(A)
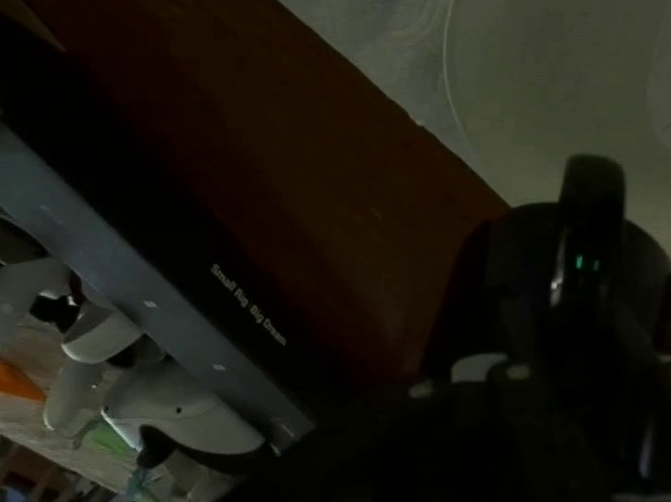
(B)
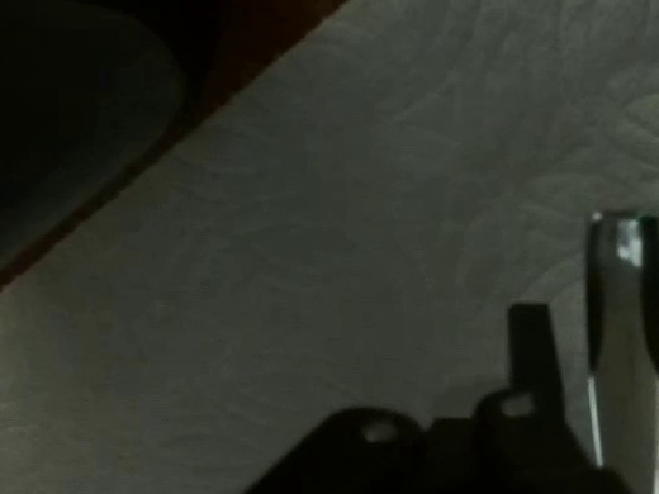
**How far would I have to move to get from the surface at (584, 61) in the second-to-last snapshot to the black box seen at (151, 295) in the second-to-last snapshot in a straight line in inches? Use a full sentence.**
Taking depth into account, the surface at (584, 61) in the second-to-last snapshot and the black box seen at (151, 295) in the second-to-last snapshot are 14.0 in apart.

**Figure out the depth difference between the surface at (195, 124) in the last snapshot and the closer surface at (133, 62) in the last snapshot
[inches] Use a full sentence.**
Relative to the surface at (133, 62) in the last snapshot, the surface at (195, 124) in the last snapshot is further back by 1.6 in.

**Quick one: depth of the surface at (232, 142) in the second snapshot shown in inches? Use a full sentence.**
In camera coordinates, the surface at (232, 142) in the second snapshot shown has a depth of 7.7 in.

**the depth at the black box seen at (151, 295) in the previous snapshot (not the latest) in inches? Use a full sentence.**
The depth at the black box seen at (151, 295) in the previous snapshot (not the latest) is 20.8 in.

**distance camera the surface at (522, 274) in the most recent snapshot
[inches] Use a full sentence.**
The camera is separated from the surface at (522, 274) in the most recent snapshot by 7.7 in.

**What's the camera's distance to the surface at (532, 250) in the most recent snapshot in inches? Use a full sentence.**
The surface at (532, 250) in the most recent snapshot is at a depth of 7.6 in.

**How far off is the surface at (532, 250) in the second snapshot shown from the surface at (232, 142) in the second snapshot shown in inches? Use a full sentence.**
The surface at (532, 250) in the second snapshot shown lies at a distance from the surface at (232, 142) in the second snapshot shown of about 2.6 in.

